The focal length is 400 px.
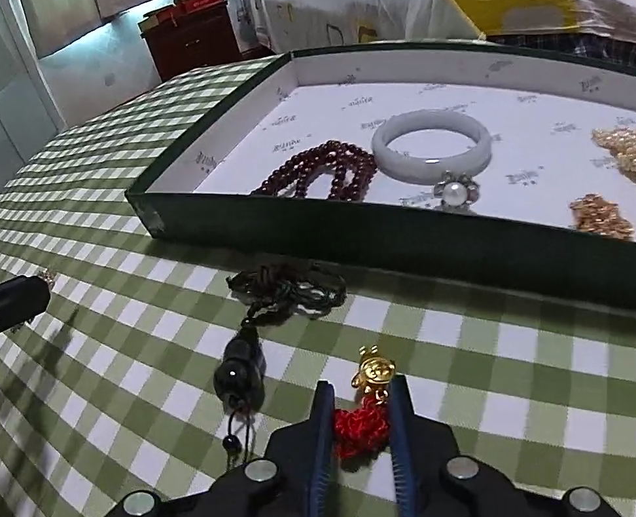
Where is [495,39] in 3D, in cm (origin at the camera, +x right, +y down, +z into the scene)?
(21.9, -28.9, 42.6)

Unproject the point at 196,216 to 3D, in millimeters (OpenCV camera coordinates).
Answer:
(-59, -21, 188)

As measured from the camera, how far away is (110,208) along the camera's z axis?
10.76 inches

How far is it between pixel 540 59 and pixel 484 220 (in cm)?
21.2

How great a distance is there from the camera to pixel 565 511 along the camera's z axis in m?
0.053

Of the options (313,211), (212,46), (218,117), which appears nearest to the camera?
(313,211)

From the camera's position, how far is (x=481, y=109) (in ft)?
0.813

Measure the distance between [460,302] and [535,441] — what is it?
2.40 inches

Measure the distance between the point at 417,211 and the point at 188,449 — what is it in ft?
0.385

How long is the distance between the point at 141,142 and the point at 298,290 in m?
0.284

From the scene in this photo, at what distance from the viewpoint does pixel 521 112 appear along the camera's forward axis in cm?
23.8

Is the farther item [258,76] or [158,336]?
[258,76]

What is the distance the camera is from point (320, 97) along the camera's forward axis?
12.25 inches

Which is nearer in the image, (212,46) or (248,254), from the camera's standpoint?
(248,254)

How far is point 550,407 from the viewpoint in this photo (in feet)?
0.353

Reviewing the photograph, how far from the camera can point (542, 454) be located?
0.322 ft

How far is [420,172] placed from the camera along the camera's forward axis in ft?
0.648

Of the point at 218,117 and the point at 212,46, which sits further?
the point at 212,46

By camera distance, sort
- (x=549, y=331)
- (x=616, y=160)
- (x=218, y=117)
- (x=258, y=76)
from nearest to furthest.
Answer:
(x=549, y=331) < (x=616, y=160) < (x=218, y=117) < (x=258, y=76)

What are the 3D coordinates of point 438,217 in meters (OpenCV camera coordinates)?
(0.040, -0.014, 0.132)

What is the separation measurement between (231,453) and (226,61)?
7.208 feet

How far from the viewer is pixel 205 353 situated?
0.518ft

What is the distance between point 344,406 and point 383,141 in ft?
0.504
